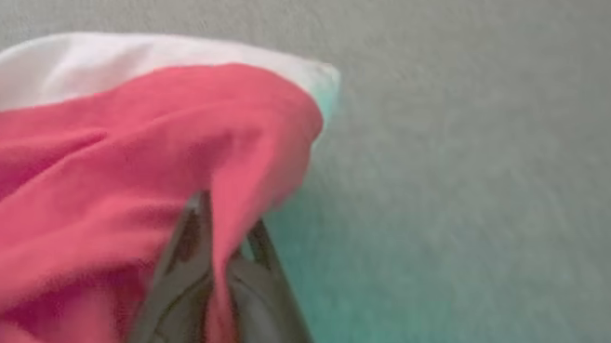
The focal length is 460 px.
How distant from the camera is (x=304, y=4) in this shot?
0.709ft

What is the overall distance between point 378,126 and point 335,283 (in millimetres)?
63

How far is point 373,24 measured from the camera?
0.209m

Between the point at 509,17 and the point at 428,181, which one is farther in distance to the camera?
the point at 509,17

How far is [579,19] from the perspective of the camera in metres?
0.222

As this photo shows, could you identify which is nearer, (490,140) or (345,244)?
(345,244)

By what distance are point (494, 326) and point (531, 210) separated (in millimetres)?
41

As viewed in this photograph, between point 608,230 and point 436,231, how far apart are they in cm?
4.9

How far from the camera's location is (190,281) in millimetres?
74

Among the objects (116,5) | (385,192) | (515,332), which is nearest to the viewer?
(515,332)

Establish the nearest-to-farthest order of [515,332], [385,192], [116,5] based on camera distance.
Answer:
[515,332] < [385,192] < [116,5]

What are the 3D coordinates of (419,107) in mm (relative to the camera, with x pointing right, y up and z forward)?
(40, 23, 175)

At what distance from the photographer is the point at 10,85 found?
111 millimetres

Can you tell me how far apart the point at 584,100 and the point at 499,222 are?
0.231 feet

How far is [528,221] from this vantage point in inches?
5.79

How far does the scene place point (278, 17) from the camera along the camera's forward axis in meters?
0.208

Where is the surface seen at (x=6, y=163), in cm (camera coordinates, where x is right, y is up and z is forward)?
(-7.1, 0.2, 9.8)

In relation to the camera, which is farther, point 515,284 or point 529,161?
point 529,161

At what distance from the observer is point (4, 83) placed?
0.362ft

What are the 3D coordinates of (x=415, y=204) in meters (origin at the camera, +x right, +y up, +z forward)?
(0.032, -0.010, 0.147)

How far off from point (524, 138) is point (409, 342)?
0.086 m

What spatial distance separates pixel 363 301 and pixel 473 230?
0.041 meters

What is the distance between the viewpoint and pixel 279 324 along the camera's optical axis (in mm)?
67
